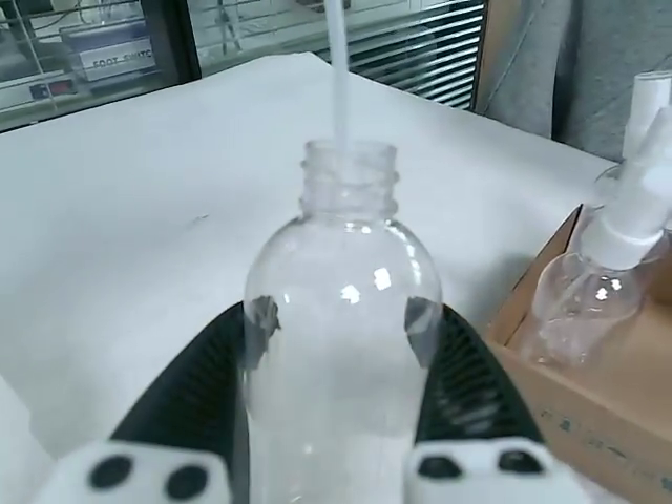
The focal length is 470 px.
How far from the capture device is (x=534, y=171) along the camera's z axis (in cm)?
50.3

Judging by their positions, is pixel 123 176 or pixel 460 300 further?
pixel 123 176

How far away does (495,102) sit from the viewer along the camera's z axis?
530 mm

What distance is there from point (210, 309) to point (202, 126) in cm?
34.0

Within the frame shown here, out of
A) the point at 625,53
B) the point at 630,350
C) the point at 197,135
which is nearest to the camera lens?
the point at 630,350

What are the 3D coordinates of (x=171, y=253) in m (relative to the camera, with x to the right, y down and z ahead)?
(-0.144, 0.001, 0.391)

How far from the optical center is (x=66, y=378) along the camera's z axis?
28.8 cm

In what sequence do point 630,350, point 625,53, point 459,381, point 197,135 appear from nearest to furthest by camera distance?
point 459,381 < point 630,350 < point 625,53 < point 197,135

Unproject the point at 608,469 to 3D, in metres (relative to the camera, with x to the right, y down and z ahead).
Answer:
(0.116, 0.096, 0.210)

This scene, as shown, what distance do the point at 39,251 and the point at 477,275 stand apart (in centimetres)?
35.7

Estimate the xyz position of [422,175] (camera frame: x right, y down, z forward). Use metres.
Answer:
(0.079, -0.080, 0.496)

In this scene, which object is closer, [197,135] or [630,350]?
[630,350]

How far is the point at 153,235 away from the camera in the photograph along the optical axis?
411 millimetres

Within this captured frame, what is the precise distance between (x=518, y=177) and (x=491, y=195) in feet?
0.17

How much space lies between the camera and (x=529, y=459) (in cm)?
7.8

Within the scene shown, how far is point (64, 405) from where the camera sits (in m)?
0.27

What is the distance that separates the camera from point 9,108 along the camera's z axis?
0.63m

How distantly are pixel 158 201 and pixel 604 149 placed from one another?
1.404 feet

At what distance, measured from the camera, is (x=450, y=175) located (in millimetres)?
496

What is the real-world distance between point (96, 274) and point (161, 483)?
345mm

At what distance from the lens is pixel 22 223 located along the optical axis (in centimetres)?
42.6

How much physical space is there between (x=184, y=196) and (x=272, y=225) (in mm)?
103
